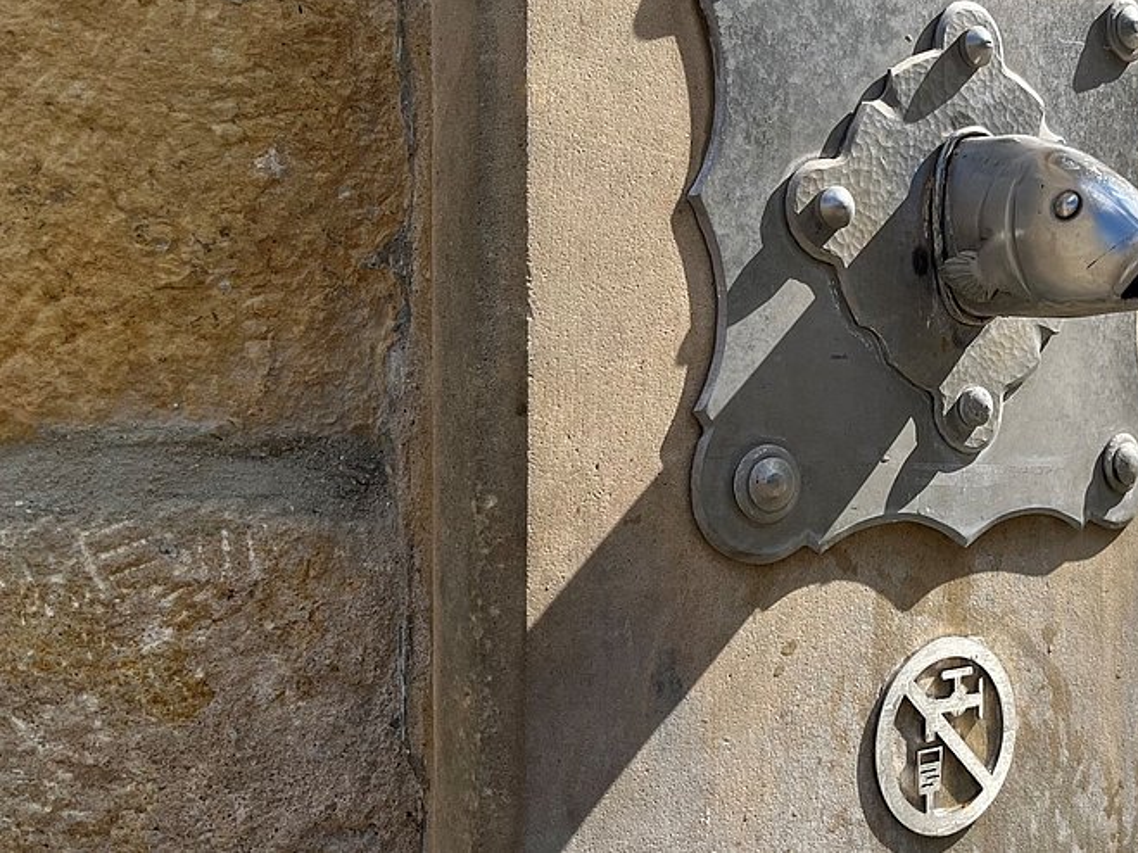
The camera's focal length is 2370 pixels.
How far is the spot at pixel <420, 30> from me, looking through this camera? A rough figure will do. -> About 138 centimeters
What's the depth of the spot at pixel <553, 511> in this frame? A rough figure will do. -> About 131 centimeters
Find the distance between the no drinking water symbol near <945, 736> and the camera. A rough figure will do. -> About 147 centimeters
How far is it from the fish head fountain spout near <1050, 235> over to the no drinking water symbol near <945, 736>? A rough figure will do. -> About 33 centimeters
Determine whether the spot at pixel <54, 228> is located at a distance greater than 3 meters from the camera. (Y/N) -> N
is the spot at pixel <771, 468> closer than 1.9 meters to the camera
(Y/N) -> Y
